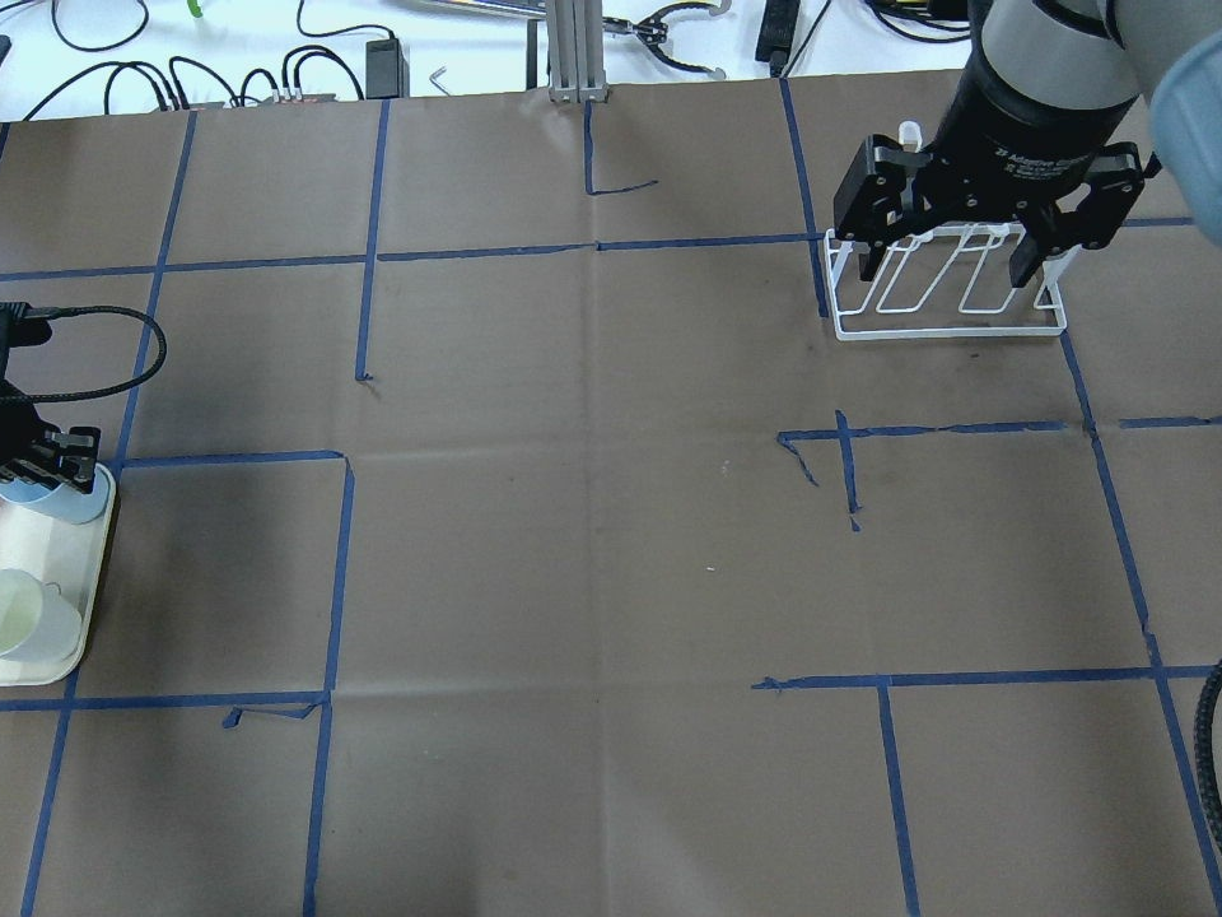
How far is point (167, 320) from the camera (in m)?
0.980
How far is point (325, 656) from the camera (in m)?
0.809
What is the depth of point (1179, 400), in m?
0.868
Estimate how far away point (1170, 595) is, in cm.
79.3
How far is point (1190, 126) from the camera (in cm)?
26.5
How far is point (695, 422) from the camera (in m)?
0.889
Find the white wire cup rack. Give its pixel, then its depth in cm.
(947, 283), 93.7 cm
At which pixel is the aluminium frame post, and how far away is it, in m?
(575, 71), 1.029 m
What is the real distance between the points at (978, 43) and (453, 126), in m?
0.773
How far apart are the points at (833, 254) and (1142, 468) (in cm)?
36.1
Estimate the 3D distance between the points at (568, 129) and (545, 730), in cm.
68.3
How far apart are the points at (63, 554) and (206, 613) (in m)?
0.165
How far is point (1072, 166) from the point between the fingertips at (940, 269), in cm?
14.1
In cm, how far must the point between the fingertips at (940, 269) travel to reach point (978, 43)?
17.6
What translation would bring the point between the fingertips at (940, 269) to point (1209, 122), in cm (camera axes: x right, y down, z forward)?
-4.5, 2.1, -30.0
